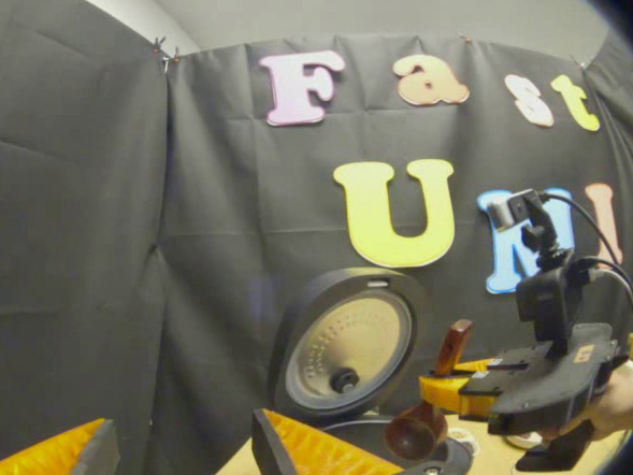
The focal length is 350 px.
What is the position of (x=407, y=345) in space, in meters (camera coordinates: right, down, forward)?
(0.155, 0.182, 0.505)

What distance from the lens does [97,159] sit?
2.486 ft

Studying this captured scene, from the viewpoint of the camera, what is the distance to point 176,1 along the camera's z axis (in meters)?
2.232

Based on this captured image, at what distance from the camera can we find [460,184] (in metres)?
0.982

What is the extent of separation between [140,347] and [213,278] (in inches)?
12.20

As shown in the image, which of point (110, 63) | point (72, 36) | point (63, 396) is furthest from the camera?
point (110, 63)

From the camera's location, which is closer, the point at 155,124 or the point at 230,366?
the point at 230,366

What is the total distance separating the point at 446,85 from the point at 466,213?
520 mm

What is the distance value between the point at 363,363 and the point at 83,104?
3.190 feet

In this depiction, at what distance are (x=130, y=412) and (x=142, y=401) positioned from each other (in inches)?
2.20

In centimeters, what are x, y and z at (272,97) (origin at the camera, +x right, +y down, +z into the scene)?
(-11.7, -55.2, 111.1)

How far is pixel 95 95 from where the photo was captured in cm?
77.0

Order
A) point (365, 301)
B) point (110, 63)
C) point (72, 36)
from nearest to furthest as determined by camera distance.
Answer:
point (365, 301) → point (72, 36) → point (110, 63)

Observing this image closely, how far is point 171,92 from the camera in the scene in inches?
44.70

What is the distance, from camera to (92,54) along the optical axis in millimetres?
774

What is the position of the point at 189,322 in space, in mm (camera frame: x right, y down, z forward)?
(-355, 285, 915)

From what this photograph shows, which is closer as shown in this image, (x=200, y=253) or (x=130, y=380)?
(x=130, y=380)

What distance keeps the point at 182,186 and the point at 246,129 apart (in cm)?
30.9

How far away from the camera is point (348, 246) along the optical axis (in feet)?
3.140

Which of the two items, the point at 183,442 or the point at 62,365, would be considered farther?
the point at 183,442

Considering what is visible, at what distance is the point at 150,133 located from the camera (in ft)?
3.263

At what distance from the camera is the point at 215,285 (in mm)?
942

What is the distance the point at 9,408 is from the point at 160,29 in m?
3.095
